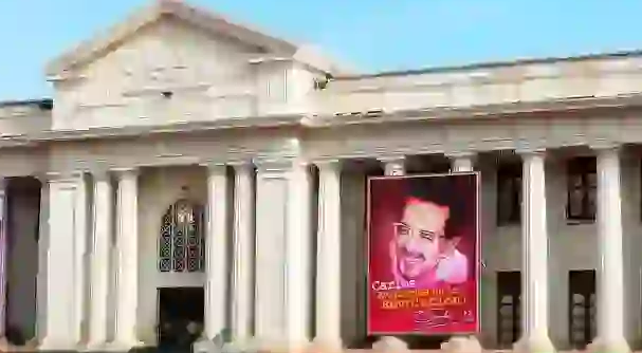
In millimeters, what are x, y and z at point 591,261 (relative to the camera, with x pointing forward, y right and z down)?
(39065, 7336, 2308)

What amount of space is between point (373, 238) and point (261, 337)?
4279mm

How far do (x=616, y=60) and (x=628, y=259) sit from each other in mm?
5310

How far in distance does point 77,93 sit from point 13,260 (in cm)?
648

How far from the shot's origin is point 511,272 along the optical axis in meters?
40.1

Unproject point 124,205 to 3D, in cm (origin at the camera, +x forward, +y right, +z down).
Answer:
(4325, -595, 88)

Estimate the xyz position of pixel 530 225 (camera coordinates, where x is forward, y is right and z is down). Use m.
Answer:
(38.50, 5.60, 1.32)

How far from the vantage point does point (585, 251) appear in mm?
39156

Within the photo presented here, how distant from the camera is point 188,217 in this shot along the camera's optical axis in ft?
143

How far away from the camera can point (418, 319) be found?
3895 centimetres

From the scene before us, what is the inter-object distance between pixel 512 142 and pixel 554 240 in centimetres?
301

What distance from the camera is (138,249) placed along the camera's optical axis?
144 feet

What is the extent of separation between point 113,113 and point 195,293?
604cm

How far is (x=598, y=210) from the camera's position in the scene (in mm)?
38259

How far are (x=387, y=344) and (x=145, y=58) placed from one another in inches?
460

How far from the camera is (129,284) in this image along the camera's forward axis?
43.0 metres

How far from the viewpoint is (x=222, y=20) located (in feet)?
138

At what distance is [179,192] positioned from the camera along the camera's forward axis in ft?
143
